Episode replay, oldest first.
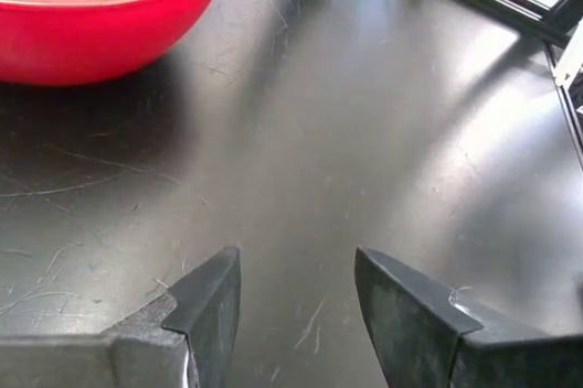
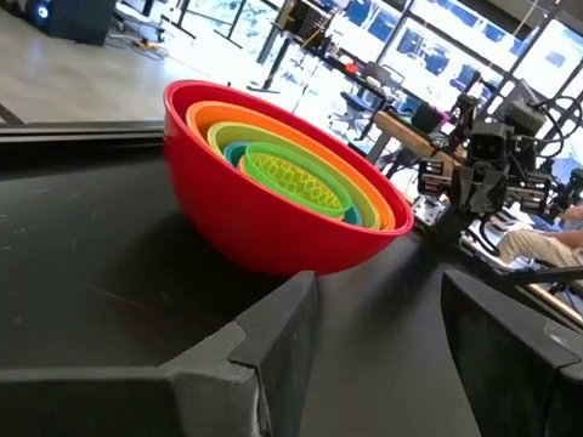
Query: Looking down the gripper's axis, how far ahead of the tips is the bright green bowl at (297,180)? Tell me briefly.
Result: 13.2 inches from the fingertips.
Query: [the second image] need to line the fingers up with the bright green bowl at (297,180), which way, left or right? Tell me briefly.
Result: Pretty sure it's left.
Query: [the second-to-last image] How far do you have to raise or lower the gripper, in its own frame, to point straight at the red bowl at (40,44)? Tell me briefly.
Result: Jog 2.7 inches up.
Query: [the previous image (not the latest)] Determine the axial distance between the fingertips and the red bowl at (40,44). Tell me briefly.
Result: It's 3.8 inches.
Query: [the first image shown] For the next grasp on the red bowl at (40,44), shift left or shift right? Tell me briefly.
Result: I'm going with left.
